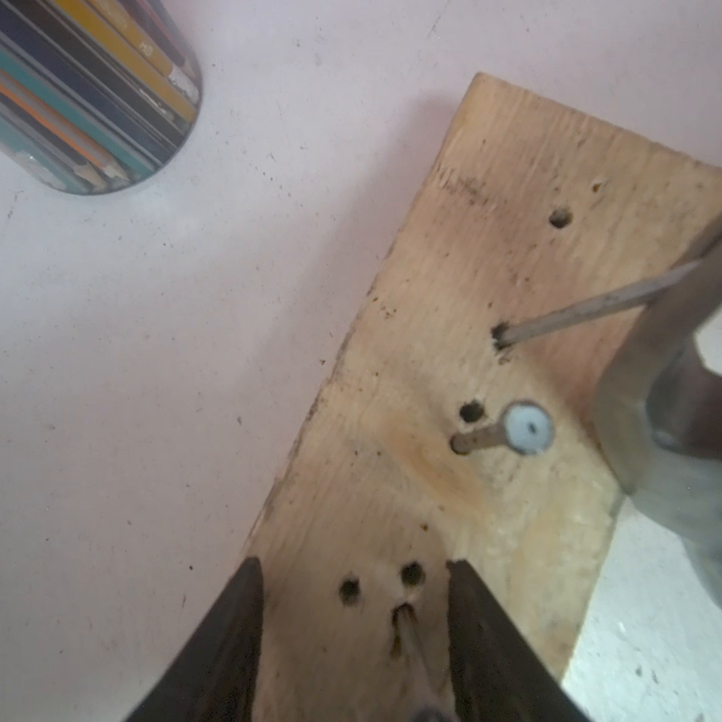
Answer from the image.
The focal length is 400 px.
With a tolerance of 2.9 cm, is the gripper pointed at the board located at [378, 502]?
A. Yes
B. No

A.

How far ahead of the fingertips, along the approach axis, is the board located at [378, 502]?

1.4 cm

